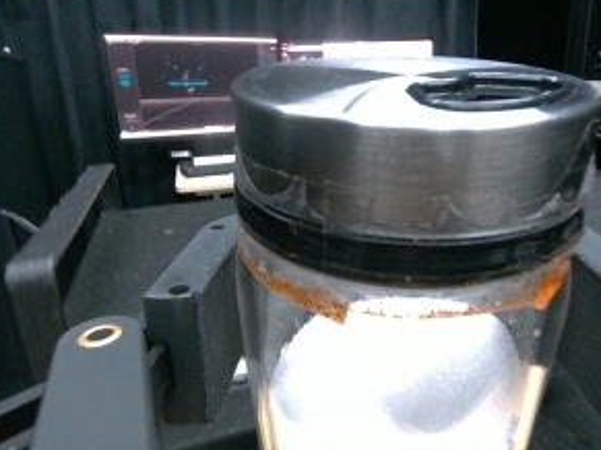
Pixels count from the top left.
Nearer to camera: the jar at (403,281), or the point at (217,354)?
The jar at (403,281)
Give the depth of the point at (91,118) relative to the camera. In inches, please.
77.0 in
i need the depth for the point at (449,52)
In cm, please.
222.7 cm
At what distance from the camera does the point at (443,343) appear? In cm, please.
6.5 cm
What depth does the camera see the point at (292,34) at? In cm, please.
207.2 cm
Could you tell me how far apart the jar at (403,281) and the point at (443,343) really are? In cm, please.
1.3 cm
